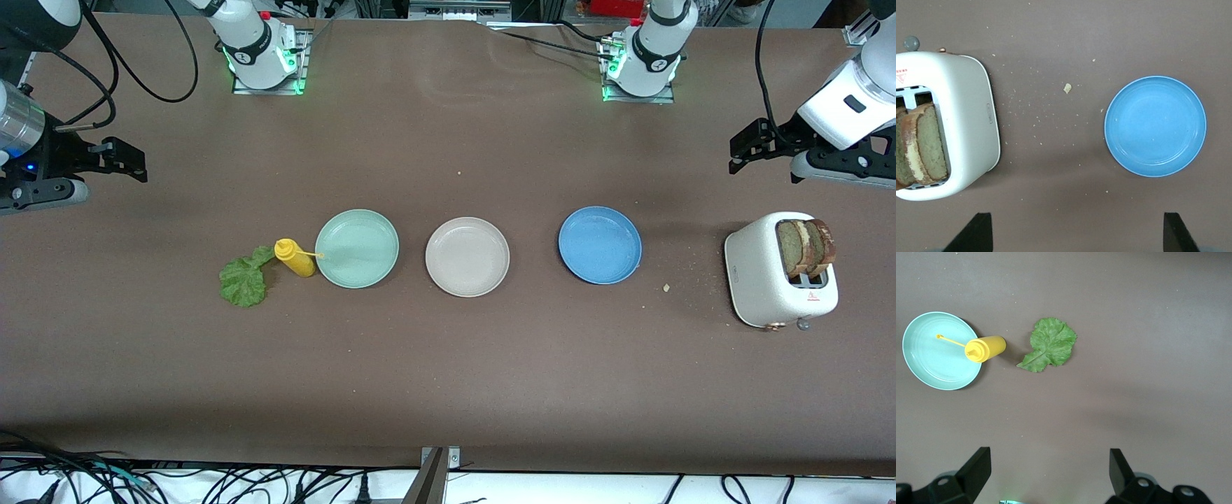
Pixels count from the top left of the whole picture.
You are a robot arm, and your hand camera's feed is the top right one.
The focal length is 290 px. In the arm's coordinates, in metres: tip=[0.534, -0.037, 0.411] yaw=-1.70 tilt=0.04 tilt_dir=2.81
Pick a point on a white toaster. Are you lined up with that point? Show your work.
White toaster: at (966, 121)
Spot straight below the gripper: (1093, 113)
Offset right in the image: about -0.191 m
Offset up in the image: about 0.012 m, ignoring height (the point only appears below the landing spot because of the viewpoint)
Image right, in the arm's axes = (cos(yaw), sin(yaw)) = (cos(-1.70), sin(-1.70)) = (-0.129, -0.992)
Image up, in the arm's axes = (-sin(yaw), cos(yaw)) = (0.992, -0.129)
Move = offset right * image right + offset up * image up = -0.191 * (-0.129, -0.992) + 0.012 * (0.992, -0.129) = (0.037, 0.188) m
Goal = tip + move = (0.534, -0.037) + (0.037, 0.188) = (0.571, 0.151) m
Length of the move = sqrt(0.037^2 + 0.188^2) = 0.192 m
Lined up (within 0.02 m)? 0.192 >= 0.02, so no
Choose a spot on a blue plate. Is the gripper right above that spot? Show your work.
Blue plate: at (1155, 125)
Spot straight below the gripper: (1093, 113)
Offset right in the image: about 0.122 m
Offset up in the image: about -0.024 m
Image right, in the arm's axes = (cos(yaw), sin(yaw)) = (cos(-1.70), sin(-1.70)) = (-0.129, -0.992)
Image up, in the arm's axes = (-sin(yaw), cos(yaw)) = (0.992, -0.129)
Move = offset right * image right + offset up * image up = 0.122 * (-0.129, -0.992) + (-0.024) * (0.992, -0.129) = (-0.040, -0.118) m
Goal = tip + move = (0.534, -0.037) + (-0.040, -0.118) = (0.494, -0.155) m
Length of the move = sqrt((-0.040)^2 + (-0.118)^2) = 0.125 m
Lined up (within 0.02 m)? 0.125 >= 0.02, so no
